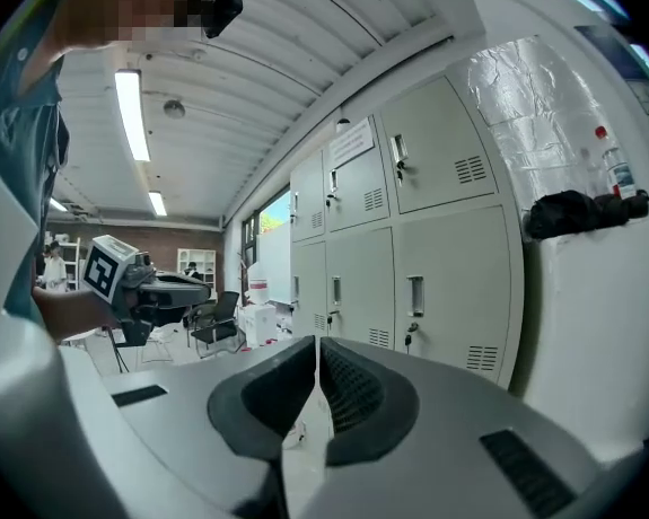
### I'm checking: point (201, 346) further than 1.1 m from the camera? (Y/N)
Y

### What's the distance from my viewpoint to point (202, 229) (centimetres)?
It's about 428.5 cm away.

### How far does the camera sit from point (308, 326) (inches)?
Close to 31.9 in.

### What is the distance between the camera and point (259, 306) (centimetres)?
Depth: 197.5 cm.

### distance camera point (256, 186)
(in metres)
Somewhere near 2.737 m.

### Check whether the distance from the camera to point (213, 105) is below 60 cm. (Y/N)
N

